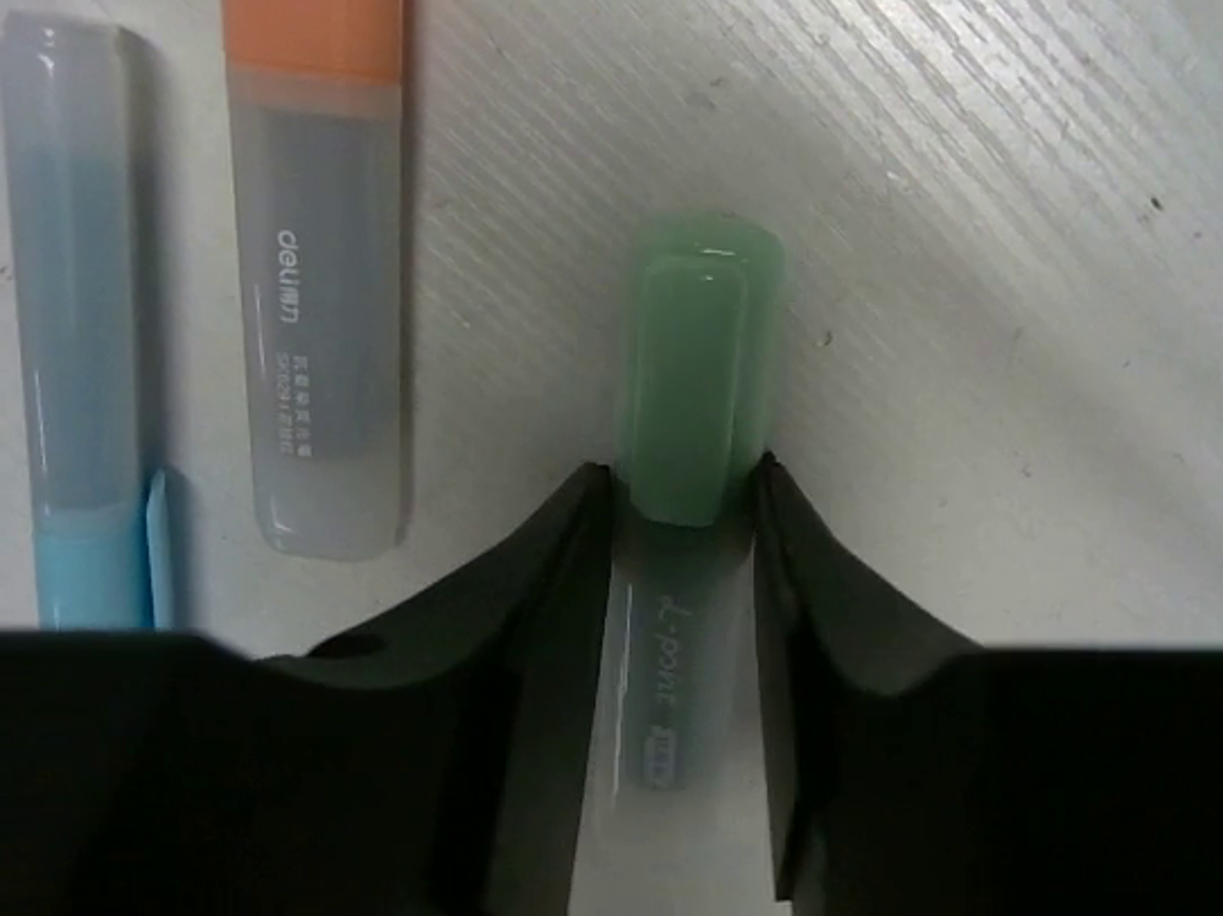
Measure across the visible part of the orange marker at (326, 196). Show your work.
Real size ≈ 2.3 cm
Opposite edges: (236, 198), (403, 195)
Size in pixels = √((403 − 236)² + (198 − 195)²) = 167 px
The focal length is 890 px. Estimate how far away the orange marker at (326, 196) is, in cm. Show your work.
Depth = focal length × real size / size in pixels = 890 × 2.3 / 167 = 12.3 cm
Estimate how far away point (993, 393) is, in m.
0.144
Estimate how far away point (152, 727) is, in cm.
3.4
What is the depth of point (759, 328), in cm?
13.4
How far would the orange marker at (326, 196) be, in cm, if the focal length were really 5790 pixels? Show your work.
Depth = focal length × real size / size in pixels = 5790 × 2.3 / 167 = 79.7 cm
